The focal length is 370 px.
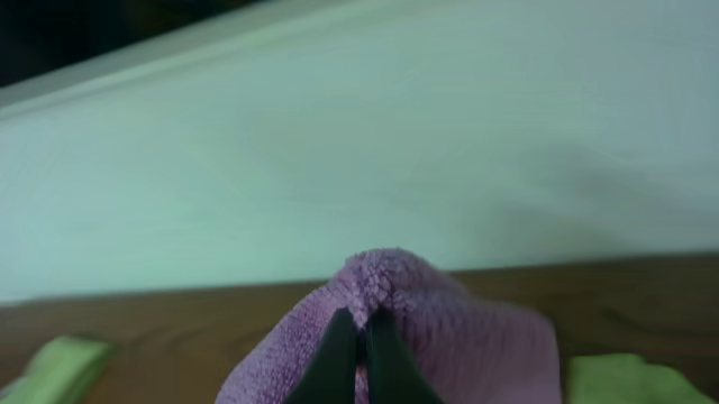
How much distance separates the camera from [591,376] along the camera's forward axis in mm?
359

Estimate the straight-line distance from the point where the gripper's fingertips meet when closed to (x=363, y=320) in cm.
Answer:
1.2

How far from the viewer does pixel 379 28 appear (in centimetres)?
33.2

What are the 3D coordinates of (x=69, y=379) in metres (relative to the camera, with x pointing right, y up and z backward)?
(-0.437, -0.274, -0.550)

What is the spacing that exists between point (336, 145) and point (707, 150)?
1.225ft

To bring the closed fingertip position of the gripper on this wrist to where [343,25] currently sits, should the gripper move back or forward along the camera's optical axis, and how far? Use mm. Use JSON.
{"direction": "forward", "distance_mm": 242}

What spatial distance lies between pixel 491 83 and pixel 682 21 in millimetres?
147

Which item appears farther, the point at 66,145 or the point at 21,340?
the point at 21,340

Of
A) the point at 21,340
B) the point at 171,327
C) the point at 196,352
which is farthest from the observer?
the point at 21,340

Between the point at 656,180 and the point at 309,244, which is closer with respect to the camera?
the point at 656,180

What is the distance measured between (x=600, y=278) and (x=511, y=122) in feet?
0.793

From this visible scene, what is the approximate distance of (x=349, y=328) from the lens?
80 millimetres

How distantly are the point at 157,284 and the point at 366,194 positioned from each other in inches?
19.38

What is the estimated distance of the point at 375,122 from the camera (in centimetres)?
39.4

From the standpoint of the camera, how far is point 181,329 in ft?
1.967

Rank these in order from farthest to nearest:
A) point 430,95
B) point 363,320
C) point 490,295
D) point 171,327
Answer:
point 171,327 → point 490,295 → point 430,95 → point 363,320

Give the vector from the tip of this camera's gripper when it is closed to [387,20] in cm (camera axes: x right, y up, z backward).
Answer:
(2.8, 19.6, -23.2)

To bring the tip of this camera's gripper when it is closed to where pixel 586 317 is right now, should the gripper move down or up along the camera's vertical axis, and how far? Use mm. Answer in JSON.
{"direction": "down", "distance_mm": 102}

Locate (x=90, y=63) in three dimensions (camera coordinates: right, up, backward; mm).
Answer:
(-336, 173, -457)

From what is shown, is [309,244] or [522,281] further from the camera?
[309,244]

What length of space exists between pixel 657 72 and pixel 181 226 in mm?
618

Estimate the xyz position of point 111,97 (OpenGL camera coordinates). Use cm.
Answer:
(-29.6, 12.5, -43.8)

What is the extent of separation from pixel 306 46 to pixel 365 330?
13.06 inches

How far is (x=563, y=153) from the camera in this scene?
0.381 m

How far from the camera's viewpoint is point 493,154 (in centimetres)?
39.5

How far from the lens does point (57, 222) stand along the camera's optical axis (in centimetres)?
62.9

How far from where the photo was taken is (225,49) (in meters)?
0.374
